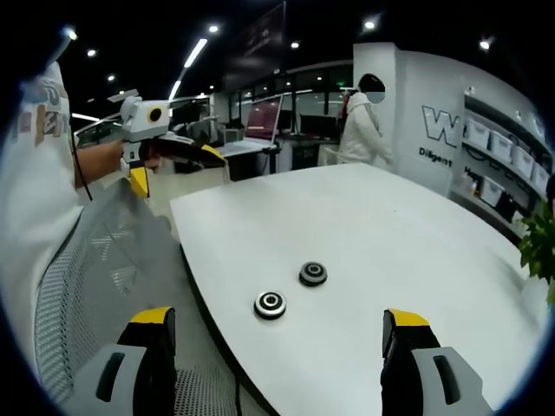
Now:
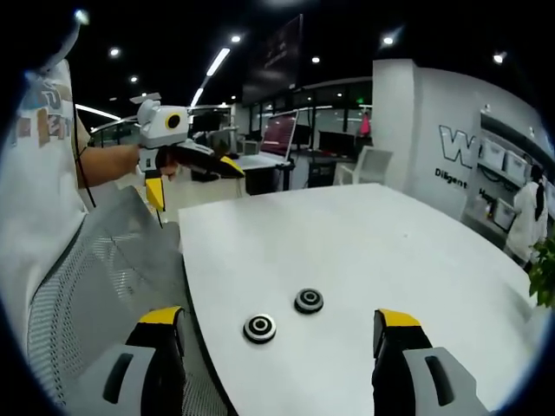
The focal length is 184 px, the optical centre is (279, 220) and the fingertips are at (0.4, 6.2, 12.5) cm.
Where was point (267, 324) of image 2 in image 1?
[277, 299]
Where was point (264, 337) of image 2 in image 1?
[275, 312]
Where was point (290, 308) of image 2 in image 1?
[296, 282]
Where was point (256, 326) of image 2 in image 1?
[266, 302]
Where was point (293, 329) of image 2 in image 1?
[300, 302]
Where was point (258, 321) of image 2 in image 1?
[269, 297]
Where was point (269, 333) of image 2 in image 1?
[280, 308]
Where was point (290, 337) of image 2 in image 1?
[299, 311]
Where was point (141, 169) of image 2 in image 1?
[126, 161]
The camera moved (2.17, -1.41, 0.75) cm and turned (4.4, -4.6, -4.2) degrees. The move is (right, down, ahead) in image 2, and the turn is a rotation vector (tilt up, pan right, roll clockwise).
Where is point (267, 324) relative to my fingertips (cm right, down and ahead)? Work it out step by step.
Match in image 1: (277, 299)
Lens distortion: too large to triangulate
Depth by eye ~ 21.2 cm
Right of the camera ~ -1.6 cm
Down from the camera ~ 13.7 cm
Offset = (right, down, depth) - fingertips = (-1.6, 13.7, 21.2) - (0.4, 6.2, 12.5) = (-2.0, 7.5, 8.7) cm
Between the fingers? no
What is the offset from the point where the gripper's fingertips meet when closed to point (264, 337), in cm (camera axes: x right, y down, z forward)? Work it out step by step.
Match in image 1: (275, 312)
Lens distortion: too large to triangulate
Depth by eye ~ 19.5 cm
Right of the camera ~ -1.9 cm
Down from the camera ~ 14.7 cm
Offset = (right, down, depth) - fingertips = (-1.9, 14.7, 19.5) - (0.4, 6.2, 12.5) = (-2.3, 8.5, 7.0) cm
Between the fingers? no
